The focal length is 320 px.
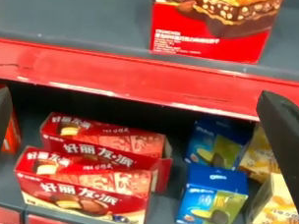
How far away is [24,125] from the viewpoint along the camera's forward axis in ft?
2.386

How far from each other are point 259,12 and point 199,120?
0.408 meters

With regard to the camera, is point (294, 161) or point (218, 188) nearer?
point (294, 161)

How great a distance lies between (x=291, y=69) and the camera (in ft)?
0.994

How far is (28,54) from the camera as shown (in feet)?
0.970

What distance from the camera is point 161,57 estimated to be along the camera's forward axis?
0.963 feet

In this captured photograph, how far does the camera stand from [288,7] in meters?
0.385

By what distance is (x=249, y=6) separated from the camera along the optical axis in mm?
262

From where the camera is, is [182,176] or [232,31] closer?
[232,31]

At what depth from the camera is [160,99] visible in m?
0.305

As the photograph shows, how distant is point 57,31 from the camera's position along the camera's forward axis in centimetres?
30.4

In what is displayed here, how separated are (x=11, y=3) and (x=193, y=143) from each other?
0.464 meters

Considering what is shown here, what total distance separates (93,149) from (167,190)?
19.7 cm

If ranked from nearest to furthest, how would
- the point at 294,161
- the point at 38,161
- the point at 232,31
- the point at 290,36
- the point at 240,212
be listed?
the point at 294,161 < the point at 232,31 < the point at 290,36 < the point at 38,161 < the point at 240,212

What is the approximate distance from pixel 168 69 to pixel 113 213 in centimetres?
38.0

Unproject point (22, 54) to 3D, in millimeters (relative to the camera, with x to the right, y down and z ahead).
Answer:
(-122, -55, 296)

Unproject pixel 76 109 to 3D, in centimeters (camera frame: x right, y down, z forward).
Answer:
(-18.0, -0.5, 77.3)

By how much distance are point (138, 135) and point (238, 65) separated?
0.336m

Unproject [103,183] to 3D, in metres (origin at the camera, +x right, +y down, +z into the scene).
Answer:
(-0.078, 0.121, 0.541)

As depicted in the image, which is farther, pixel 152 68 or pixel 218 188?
pixel 218 188

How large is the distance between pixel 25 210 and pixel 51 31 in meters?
0.417

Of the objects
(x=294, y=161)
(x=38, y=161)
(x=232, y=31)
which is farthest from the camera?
(x=38, y=161)

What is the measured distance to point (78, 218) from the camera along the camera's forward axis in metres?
0.603
